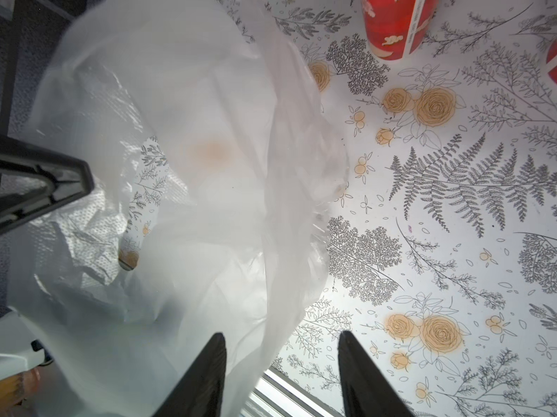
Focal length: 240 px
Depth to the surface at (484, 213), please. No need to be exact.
25 centimeters, roughly.
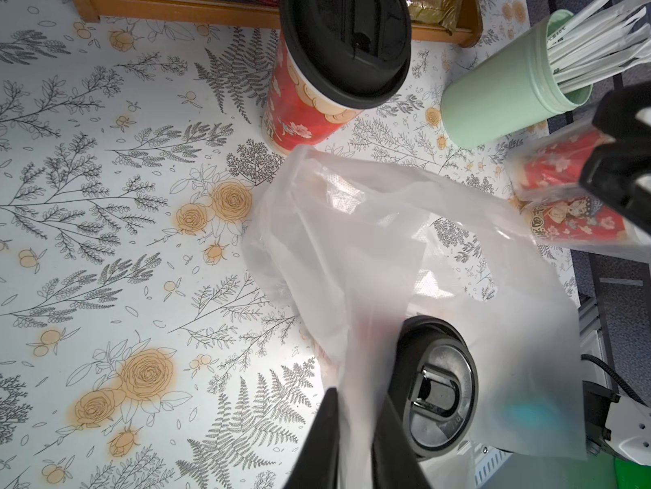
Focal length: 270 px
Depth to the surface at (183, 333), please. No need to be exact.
28 centimeters, roughly.
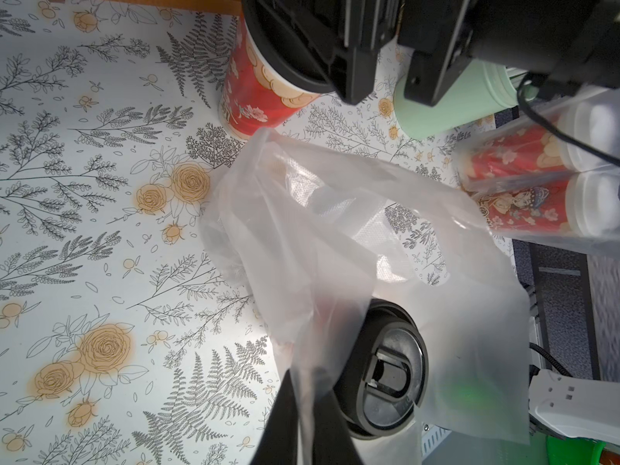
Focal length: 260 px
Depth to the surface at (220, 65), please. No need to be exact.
30 centimeters, roughly.
